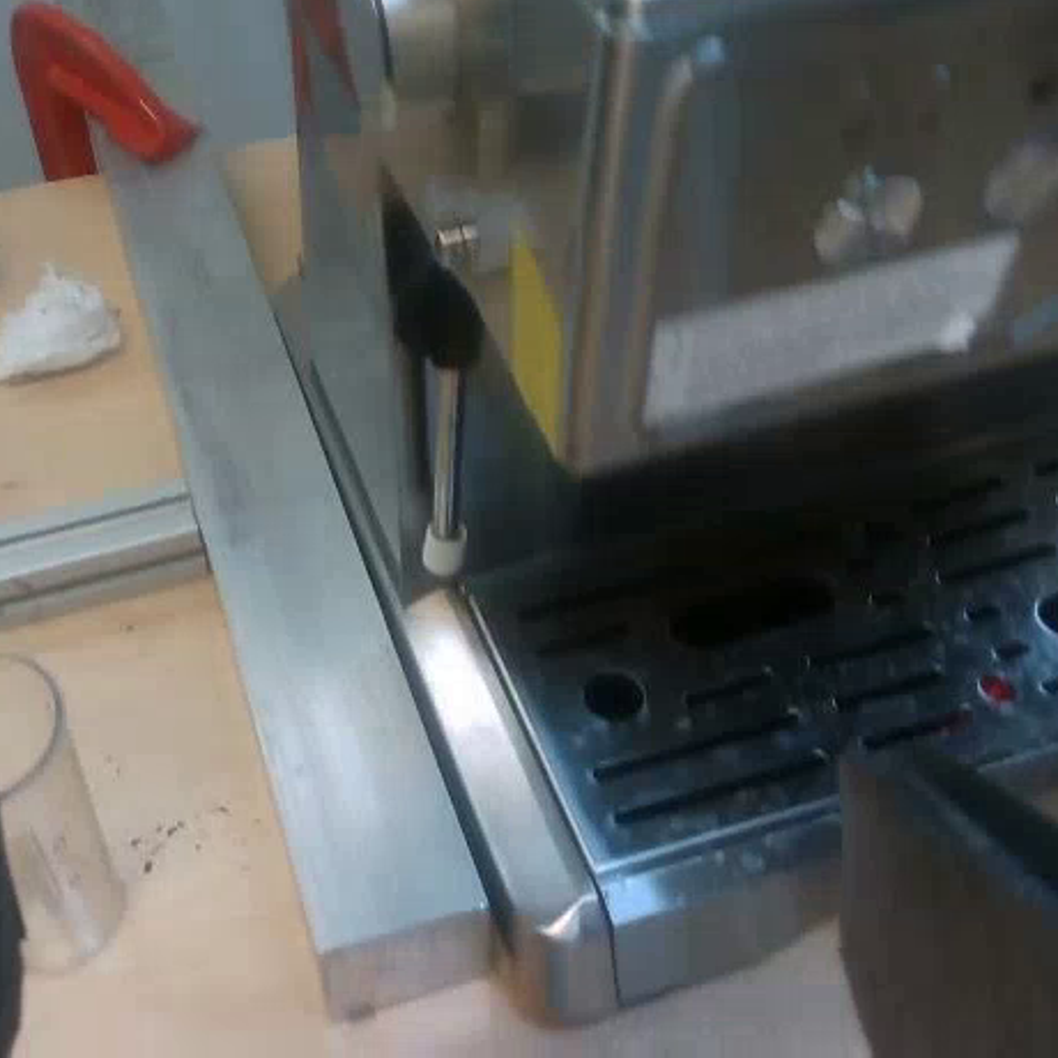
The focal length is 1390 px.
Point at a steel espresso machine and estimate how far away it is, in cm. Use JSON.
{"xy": [691, 339], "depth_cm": 24.2}
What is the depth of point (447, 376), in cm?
37.8
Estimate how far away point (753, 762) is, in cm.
41.4
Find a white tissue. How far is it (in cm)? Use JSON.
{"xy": [63, 327], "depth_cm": 60.7}
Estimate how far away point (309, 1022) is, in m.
0.428
